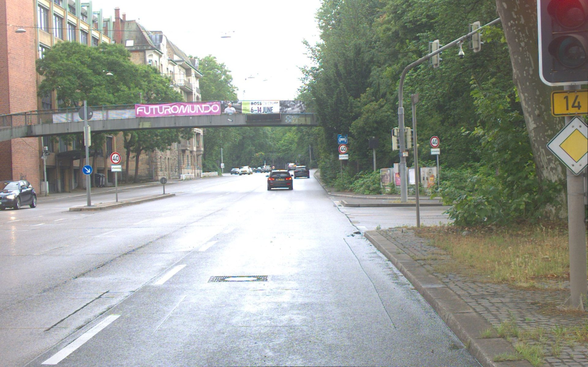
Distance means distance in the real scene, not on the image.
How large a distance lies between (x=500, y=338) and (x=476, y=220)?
14.3 metres

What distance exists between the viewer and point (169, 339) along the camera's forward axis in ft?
31.5

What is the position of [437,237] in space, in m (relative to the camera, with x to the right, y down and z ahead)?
(2.85, 1.12, 20.60)

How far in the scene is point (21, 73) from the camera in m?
78.7

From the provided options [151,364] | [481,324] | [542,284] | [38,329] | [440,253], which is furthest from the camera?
[440,253]

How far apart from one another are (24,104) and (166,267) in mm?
65040

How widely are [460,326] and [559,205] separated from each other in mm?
12982

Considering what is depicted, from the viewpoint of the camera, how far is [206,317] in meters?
11.0

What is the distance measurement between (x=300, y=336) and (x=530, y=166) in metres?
14.0

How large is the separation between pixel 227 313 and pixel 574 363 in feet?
14.5

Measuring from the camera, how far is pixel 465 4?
55.3 meters

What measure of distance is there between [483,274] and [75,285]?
5.46 metres

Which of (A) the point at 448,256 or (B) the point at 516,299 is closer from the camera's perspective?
(B) the point at 516,299

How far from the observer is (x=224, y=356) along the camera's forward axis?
8.66 metres

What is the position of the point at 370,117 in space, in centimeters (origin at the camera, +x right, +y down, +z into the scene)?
(457, -357, 6089)

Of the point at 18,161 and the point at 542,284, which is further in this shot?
the point at 18,161

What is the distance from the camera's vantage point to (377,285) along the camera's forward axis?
13.6m

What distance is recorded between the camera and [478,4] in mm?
54507

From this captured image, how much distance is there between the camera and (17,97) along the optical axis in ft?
256

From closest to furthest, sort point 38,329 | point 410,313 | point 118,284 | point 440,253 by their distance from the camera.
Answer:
1. point 38,329
2. point 410,313
3. point 118,284
4. point 440,253

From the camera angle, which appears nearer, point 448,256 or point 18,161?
point 448,256

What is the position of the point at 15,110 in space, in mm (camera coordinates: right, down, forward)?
(-20513, -5110, 77936)

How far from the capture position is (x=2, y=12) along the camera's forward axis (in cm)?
7800
